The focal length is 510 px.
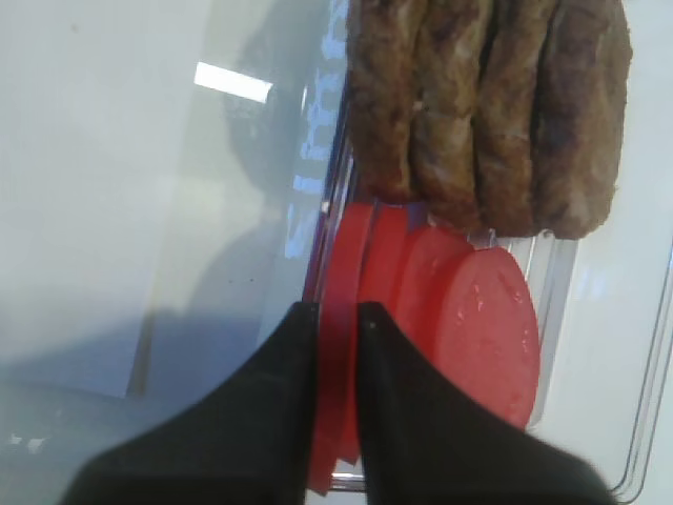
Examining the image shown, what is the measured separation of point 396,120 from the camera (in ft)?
0.45

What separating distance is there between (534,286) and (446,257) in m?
0.07

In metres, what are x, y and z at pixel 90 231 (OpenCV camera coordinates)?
(-0.085, -0.002, 0.176)

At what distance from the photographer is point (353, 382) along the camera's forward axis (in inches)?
4.53

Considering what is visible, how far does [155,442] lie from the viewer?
0.06 m

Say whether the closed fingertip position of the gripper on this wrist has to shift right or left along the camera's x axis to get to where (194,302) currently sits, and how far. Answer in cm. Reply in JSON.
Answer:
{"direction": "left", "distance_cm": 5.2}

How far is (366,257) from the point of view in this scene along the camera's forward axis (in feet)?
0.47

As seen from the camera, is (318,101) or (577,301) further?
(577,301)

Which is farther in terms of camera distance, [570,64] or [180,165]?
[180,165]

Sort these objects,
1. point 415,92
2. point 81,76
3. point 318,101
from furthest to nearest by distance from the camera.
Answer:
point 318,101 → point 81,76 → point 415,92

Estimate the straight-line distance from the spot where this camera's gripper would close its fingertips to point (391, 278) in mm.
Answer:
33

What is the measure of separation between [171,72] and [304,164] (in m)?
0.06

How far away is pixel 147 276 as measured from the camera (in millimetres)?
182

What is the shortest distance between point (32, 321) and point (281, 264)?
8.5 cm

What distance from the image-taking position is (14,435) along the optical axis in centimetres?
17.3

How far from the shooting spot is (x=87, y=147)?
174 millimetres

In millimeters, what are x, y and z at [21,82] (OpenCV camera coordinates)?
(-103, -50, 168)

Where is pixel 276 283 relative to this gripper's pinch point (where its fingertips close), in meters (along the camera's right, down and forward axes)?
(-0.024, -0.007, 0.072)

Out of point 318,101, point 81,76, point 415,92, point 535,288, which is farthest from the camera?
point 535,288

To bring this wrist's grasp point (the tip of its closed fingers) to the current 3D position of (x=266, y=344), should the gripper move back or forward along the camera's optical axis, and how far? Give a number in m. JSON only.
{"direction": "back", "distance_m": 0.027}

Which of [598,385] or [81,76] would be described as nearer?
[81,76]

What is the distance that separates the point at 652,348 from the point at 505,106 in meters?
0.17

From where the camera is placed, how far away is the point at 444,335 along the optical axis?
0.17 m

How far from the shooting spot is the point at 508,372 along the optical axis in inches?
7.86

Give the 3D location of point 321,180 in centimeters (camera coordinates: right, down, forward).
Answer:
(-0.7, -2.2, 19.6)

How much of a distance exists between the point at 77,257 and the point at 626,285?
9.25 inches

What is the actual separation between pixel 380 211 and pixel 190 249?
0.07m
